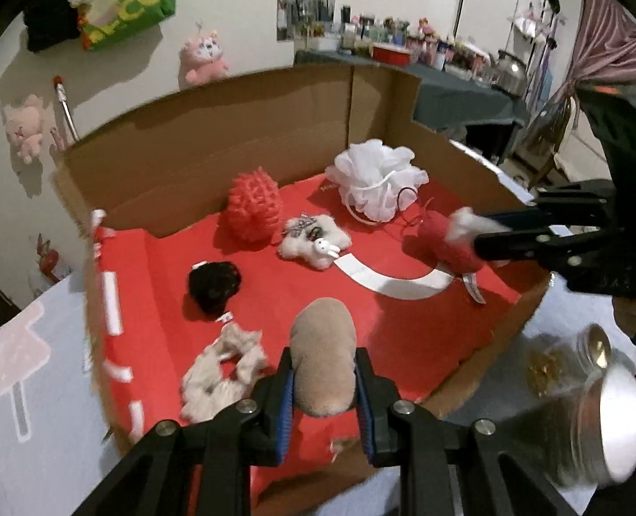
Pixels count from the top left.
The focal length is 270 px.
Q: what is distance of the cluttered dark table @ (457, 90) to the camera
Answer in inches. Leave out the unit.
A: 30.0
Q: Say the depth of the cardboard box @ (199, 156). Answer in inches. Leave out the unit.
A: 8.8
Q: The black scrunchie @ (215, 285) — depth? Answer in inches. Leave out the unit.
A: 7.2
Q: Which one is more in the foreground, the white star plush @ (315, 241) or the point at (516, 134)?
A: white star plush @ (315, 241)
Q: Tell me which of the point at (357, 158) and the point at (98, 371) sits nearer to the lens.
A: point at (98, 371)
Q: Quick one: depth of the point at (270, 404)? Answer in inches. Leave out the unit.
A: 3.0
